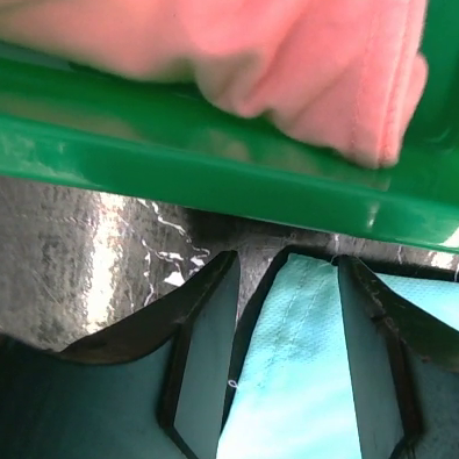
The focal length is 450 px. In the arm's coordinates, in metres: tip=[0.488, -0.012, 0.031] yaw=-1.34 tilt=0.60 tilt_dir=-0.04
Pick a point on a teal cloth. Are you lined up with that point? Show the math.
Teal cloth: pixel (291, 427)
Going straight down, the gripper lands at: (280, 249)
Error right in the image ≈ 0.004 m
Error up in the image ≈ -0.082 m
Image right, in the arm's axes = (cos(yaw), sin(yaw)) = (cos(-1.34), sin(-1.34)) = (0.229, -0.973)
Image up, in the arm's axes = (-sin(yaw), cos(yaw)) = (0.973, 0.229)
Move = error right × image right + error up × image up = 0.004 × (0.229, -0.973) + (-0.082) × (0.973, 0.229) = (-0.079, -0.023) m
Target = tip + move = (0.488, -0.012) + (-0.079, -0.023) = (0.409, -0.035) m
Distance to move = √((-0.079)² + (-0.023)²) = 0.082 m
Lined up (within 0.02 m)? 0.082 ≥ 0.02, so no
